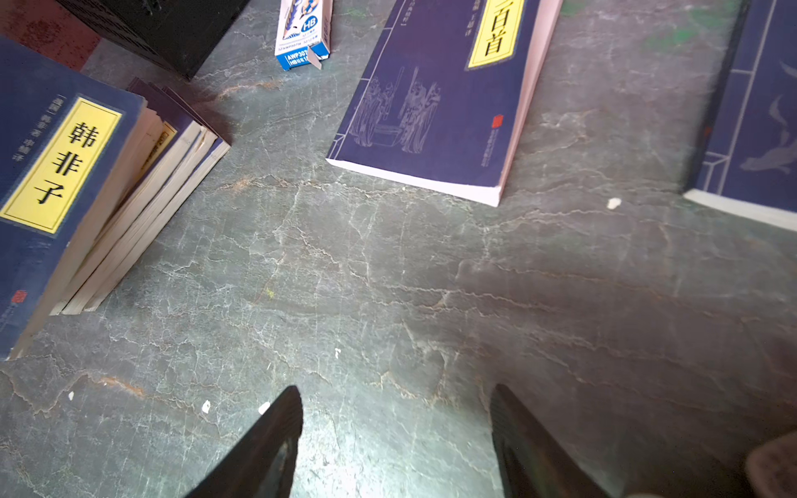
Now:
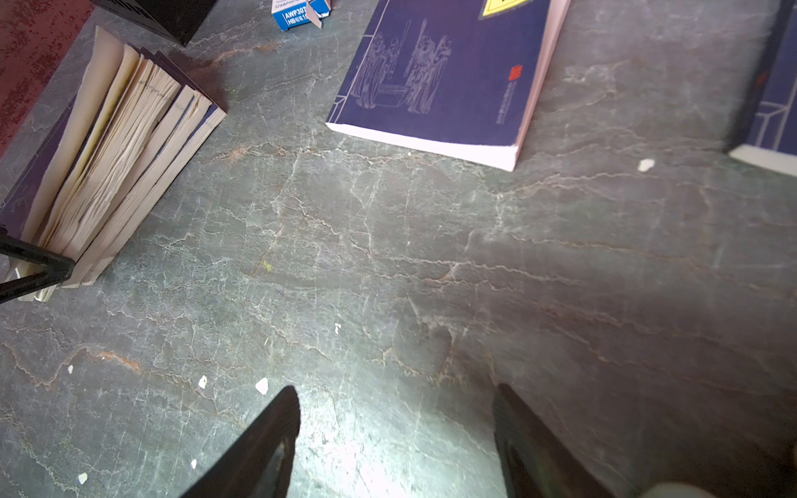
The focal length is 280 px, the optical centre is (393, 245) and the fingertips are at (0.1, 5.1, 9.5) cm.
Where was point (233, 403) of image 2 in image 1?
[236, 427]
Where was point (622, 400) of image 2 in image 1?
[598, 418]
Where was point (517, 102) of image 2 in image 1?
[499, 148]
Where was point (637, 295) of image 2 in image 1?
[609, 321]
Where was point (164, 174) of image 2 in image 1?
[170, 203]
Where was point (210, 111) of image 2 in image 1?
[215, 144]
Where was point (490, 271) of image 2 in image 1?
[478, 299]
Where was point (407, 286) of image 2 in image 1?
[403, 313]
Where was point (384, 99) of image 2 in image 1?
[380, 138]
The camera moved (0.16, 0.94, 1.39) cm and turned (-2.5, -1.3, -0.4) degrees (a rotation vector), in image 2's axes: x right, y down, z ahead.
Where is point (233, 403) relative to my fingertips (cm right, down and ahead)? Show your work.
In image 1: (236, 427)
Lens distortion: small
Without the rotation = (236, 427) rotated by (2.5, 1.3, 0.4) degrees = (247, 407)
Parallax in x = 247 − 233 = 14 px
Pixels from centre = 247 − 393 = -146 px
Depth = (focal length × move right − pixels from centre × move ahead) / parallax = (280 × 0.16 − (-146) × 1.39) / 14 = (44.8 − (-202.94)) / 14 = 247.74 / 14 = 17.7 cm
Right of the camera ≈ -10.1 cm
Down from the camera ≈ 9.3 cm
Offset = (right, down, depth) − fingertips = (-10.1, 9.3, 17.7) − (0.1, 5.1, 9.5) = (-10.2, 4.2, 8.2) cm
Would the fingertips close on that exact spot? no
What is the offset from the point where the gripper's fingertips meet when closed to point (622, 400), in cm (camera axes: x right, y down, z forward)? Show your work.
In image 1: (598, 418)
Lens distortion: small
Without the rotation = (598, 418) rotated by (2.5, 1.3, 0.4) degrees = (601, 406)
Parallax in x = 601 − 622 = -21 px
Pixels from centre = 601 − 393 = 208 px
Depth = (focal length × move right − pixels from centre × move ahead) / parallax = (280 × 0.16 − 208 × 1.39) / (-21) = (44.8 − 289.12) / (-21) = -244.32 / (-21) = 11.6 cm
Right of the camera ≈ 9.5 cm
Down from the camera ≈ 6.0 cm
Offset = (right, down, depth) − fingertips = (9.5, 6.0, 11.6) − (0.1, 5.1, 9.5) = (9.4, 0.9, 2.1) cm
Would the fingertips close on that exact spot? no
